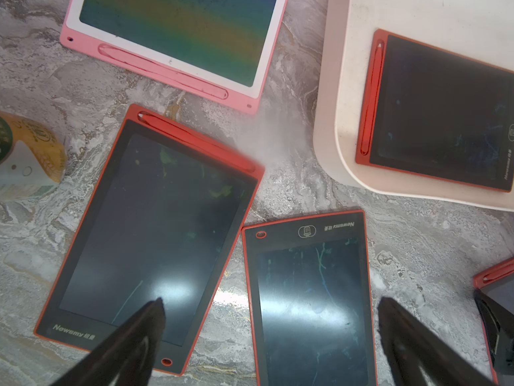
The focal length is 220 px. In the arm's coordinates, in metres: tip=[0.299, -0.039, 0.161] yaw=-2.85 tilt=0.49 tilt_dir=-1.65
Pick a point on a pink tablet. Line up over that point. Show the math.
Pink tablet: at (195, 38)
Spot straight below the gripper: (245, 231)
Gap right in the picture ≈ -0.050 m
Gap up in the picture ≈ 0.185 m
Picture right, in the arm's axes = (cos(yaw), sin(yaw)) = (cos(-2.85), sin(-2.85)) = (-0.958, -0.287)
Picture up, in the arm's axes = (-sin(yaw), cos(yaw)) = (0.287, -0.958)
Move = gap right × picture right + gap up × picture up = -0.050 × (-0.958, -0.287) + 0.185 × (0.287, -0.958) = (0.101, -0.163) m
Goal = tip + move = (0.299, -0.039) + (0.101, -0.163) = (0.400, -0.202) m
Length of the move = √(0.101² + (-0.163)²) = 0.192 m
Lined up before moving (within 0.02 m)? 0.192 ≥ 0.02, so no
